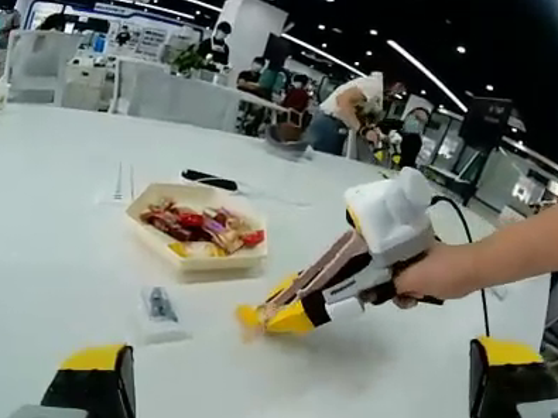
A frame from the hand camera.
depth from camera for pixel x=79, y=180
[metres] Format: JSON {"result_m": 0.44}
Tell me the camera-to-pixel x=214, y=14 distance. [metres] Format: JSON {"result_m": 5.30}
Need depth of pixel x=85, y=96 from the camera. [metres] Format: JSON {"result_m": 1.94}
